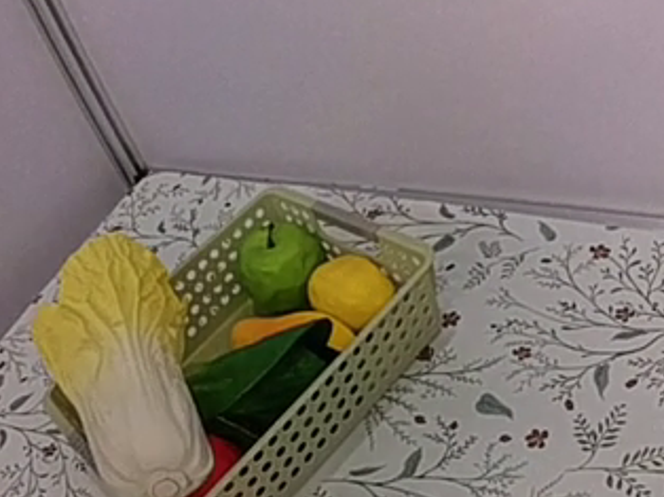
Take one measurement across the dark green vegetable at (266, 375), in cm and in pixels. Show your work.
Real size ≈ 5.5 cm
Edges: (255, 345), (282, 414)
Size in the image = √((282 − 255)² + (414 − 345)²) = 74 px
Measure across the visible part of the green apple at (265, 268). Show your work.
Real size ≈ 6.8 cm
Edges: (237, 268), (314, 268)
Size in the image = 314 − 237 = 77 px
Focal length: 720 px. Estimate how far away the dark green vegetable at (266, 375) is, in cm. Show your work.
Depth = focal length × real size / size in the image = 720 × 5.5 / 74 = 53.5 cm
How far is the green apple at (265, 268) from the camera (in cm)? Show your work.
Depth = focal length × real size / size in the image = 720 × 6.8 / 77 = 63.6 cm
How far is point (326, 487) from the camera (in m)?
0.521
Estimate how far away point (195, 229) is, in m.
0.808
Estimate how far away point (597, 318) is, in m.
0.570
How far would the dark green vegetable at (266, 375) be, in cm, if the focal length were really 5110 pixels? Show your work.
Depth = focal length × real size / size in the image = 5110 × 5.5 / 74 = 379.8 cm
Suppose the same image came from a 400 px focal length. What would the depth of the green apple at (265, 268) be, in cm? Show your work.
Depth = focal length × real size / size in the image = 400 × 6.8 / 77 = 35.3 cm
